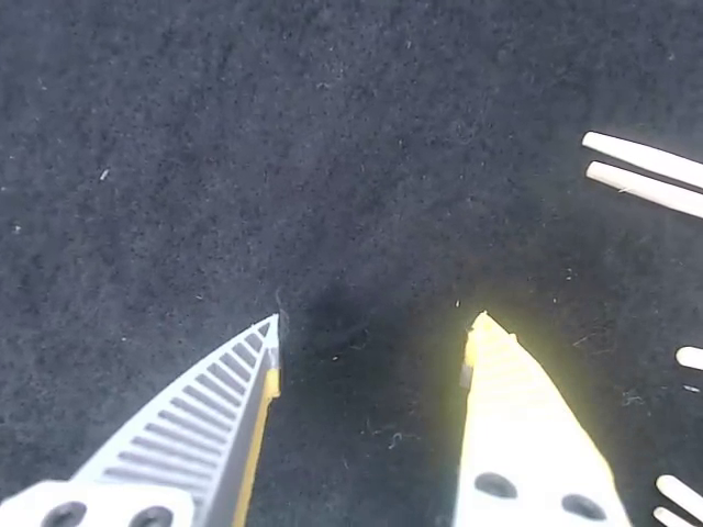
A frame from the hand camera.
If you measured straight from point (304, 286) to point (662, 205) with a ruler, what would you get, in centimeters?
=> approximately 9.9 centimeters
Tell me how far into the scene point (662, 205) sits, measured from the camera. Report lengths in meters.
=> approximately 0.135 meters
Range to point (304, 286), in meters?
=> approximately 0.132 meters
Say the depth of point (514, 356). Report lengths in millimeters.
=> approximately 110 millimeters
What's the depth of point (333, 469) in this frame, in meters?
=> approximately 0.137 meters
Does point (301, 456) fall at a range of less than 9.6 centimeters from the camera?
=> no
